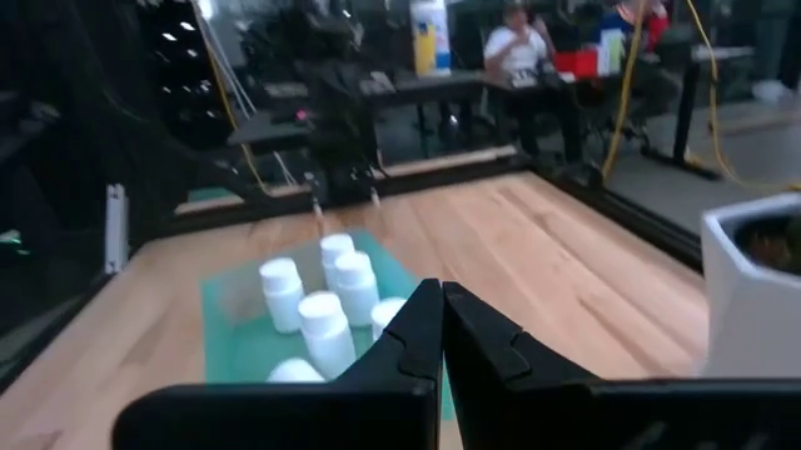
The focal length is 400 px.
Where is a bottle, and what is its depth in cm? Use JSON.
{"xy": [323, 320], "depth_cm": 32.9}
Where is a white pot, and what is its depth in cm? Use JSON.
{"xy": [752, 291], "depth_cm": 20.9}
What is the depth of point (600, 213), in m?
0.600
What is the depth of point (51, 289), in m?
0.582
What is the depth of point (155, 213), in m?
0.720
